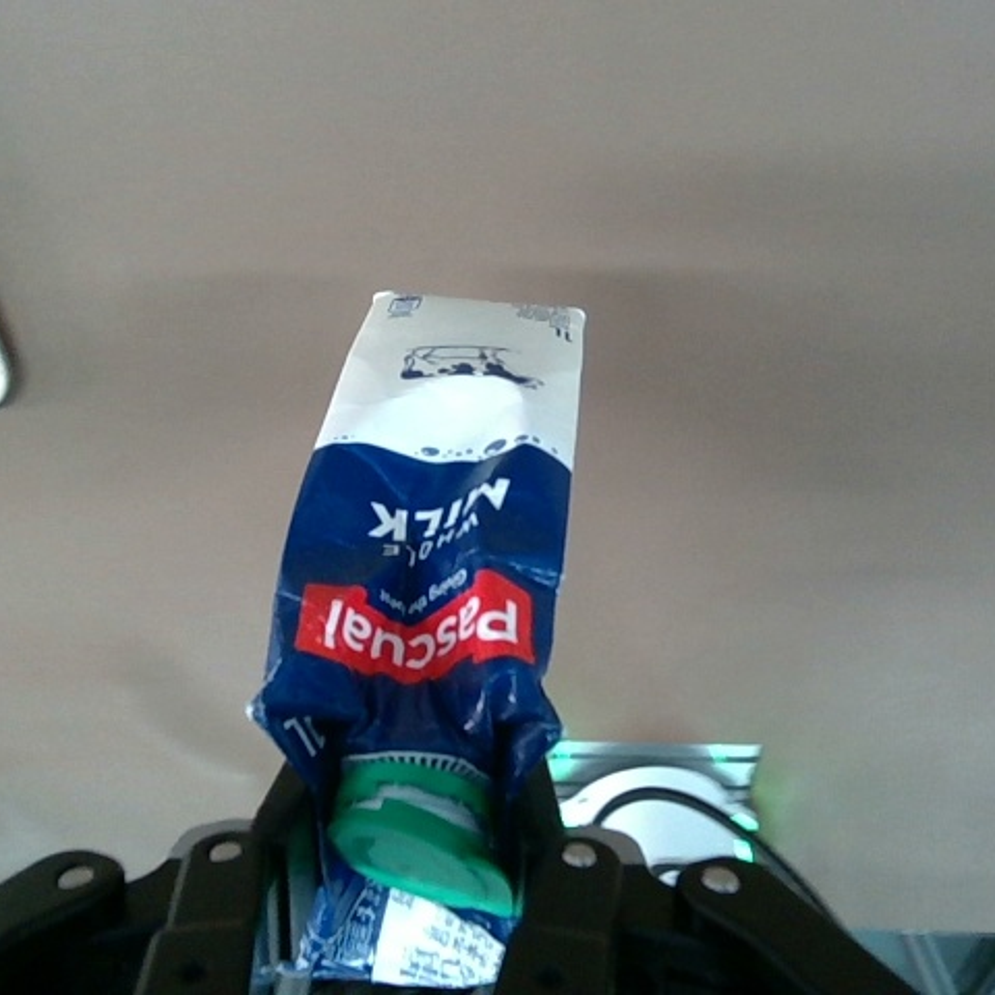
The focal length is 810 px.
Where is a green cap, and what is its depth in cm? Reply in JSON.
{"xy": [417, 821], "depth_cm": 12.9}
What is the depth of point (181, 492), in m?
0.548
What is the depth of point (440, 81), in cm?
40.6
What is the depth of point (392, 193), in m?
0.437
